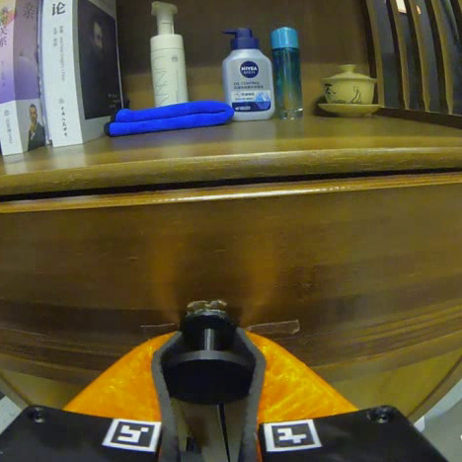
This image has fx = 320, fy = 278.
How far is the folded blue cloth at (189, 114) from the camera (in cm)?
34.1
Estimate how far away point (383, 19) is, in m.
0.37
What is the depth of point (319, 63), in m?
0.44
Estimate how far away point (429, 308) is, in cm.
14.4
